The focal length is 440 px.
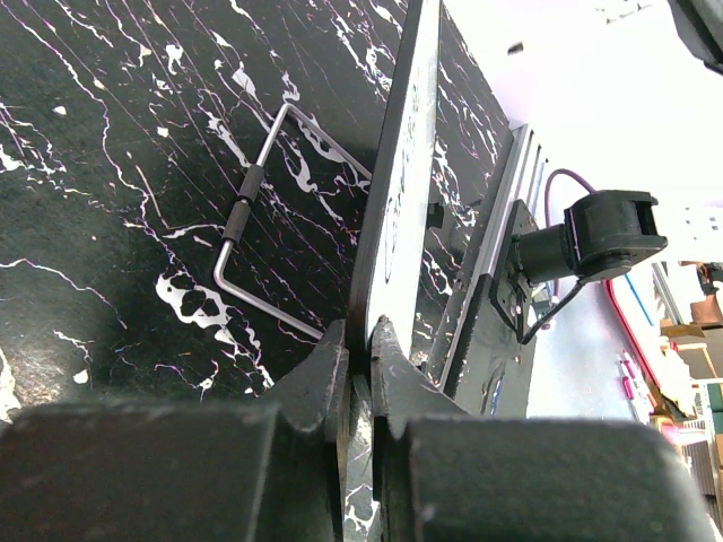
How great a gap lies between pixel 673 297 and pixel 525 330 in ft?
3.706

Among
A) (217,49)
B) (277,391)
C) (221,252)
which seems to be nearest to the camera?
(277,391)

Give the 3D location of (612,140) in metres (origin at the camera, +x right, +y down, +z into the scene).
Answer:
(0.412, -0.222, 0.719)

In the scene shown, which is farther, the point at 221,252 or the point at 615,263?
the point at 615,263

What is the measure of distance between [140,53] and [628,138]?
2.394ft

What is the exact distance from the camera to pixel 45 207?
19.5cm

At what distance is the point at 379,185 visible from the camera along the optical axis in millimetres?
130

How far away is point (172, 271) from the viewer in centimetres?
23.1

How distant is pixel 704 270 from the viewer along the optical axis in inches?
51.12

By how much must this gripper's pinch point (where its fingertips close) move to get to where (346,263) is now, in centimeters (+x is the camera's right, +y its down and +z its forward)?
(-1.1, -2.8, 18.3)

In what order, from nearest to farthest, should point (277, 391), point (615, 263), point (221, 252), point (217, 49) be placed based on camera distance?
point (277, 391)
point (221, 252)
point (217, 49)
point (615, 263)

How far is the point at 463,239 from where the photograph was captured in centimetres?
47.5

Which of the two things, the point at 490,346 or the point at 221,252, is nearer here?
the point at 221,252

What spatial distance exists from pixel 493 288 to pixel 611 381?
40.4cm

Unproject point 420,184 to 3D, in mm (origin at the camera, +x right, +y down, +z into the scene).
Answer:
(32, -50, 244)

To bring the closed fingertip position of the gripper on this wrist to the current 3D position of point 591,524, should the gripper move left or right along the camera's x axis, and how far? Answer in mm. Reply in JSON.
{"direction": "right", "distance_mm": 17}

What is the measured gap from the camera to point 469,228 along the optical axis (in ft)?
1.619

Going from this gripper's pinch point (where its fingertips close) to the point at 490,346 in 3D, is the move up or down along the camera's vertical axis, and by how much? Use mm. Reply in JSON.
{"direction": "down", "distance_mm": 54}

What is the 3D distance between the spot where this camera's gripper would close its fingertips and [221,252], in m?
0.138

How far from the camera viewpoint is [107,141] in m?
0.223

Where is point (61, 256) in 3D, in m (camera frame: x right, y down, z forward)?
(-0.135, -0.008, 0.196)

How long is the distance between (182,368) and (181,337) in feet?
0.053

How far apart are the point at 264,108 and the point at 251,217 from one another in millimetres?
86

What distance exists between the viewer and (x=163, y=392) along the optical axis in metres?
0.213

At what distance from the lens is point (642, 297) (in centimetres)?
99.3

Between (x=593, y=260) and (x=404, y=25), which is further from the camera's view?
(x=593, y=260)

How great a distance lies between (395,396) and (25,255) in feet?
0.602
